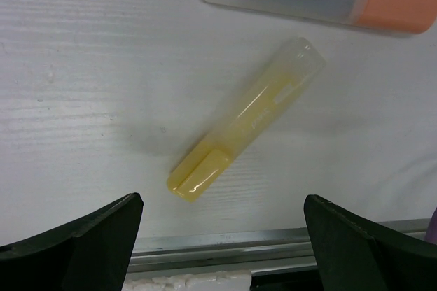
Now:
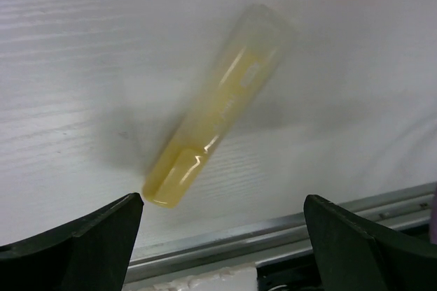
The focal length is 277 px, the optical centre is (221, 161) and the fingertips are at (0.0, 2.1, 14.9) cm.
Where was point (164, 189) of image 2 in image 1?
[189, 183]
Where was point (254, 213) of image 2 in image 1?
[257, 220]
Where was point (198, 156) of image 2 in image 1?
[224, 158]
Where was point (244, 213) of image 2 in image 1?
[249, 220]
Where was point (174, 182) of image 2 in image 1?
[199, 178]
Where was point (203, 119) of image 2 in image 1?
[235, 126]
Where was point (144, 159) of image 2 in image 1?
[173, 154]
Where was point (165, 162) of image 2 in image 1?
[194, 159]
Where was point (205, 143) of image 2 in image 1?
[233, 147]
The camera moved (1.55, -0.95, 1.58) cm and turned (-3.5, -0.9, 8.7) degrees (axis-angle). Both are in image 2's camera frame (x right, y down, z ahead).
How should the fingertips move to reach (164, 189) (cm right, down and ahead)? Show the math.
Same point in image 1: (189, 183)
Lens distortion: small
Corrected for the turn = (189, 183) rotated by (3.5, 0.9, -8.7) degrees = (196, 170)
Disparity in x = 196 - 164 = 32 px
Pixels from centre = 196 - 221 = -25 px
Depth = (focal length * move right - pixels from centre * move ahead) / disparity = (277 * 1.55 - (-25) * 1.58) / 32 = (429.35 - (-39.5)) / 32 = 468.85 / 32 = 14.7 cm
Right of the camera = (x - centre x) * depth / focal length = (164 - 221) * 14.7 / 277 = -3.0 cm
Down from the camera = (y - centre y) * depth / focal length = (189 - 161) * 14.7 / 277 = 1.5 cm
From the fingertips = (right, down, depth) - fingertips = (-3.0, 1.5, 14.7) - (0.0, 2.1, 14.9) = (-3.0, -0.6, -0.2) cm
Between the fingers? maybe
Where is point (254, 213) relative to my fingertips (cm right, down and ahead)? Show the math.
Same point in image 1: (257, 220)
Lens distortion: small
Corrected for the turn = (257, 220) rotated by (3.5, 0.9, -8.7) degrees = (268, 196)
Disparity in y = 196 - 213 = -17 px
Pixels from centre = 196 - 161 = 35 px
Depth = (focal length * move down - pixels from centre * move ahead) / disparity = (277 * (-0.95) - 35 * 1.58) / (-17) = (-263.15 - 55.3) / (-17) = -318.45 / (-17) = 18.7 cm
Right of the camera = (x - centre x) * depth / focal length = (254 - 221) * 18.7 / 277 = 2.2 cm
Down from the camera = (y - centre y) * depth / focal length = (213 - 161) * 18.7 / 277 = 3.5 cm
From the fingertips = (right, down, depth) - fingertips = (2.2, 3.5, 18.7) - (0.0, 2.1, 14.9) = (2.2, 1.4, 3.8) cm
Between the fingers? no
